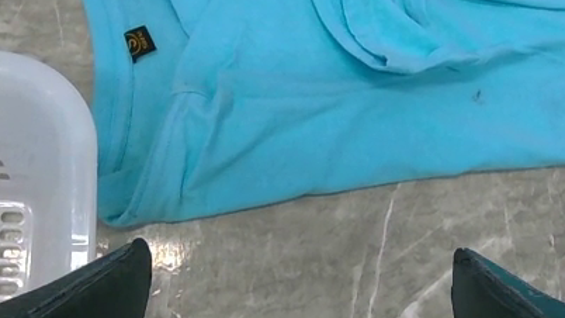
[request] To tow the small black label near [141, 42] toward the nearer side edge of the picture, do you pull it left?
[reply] Yes
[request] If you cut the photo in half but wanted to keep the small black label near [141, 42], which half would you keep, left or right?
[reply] Left
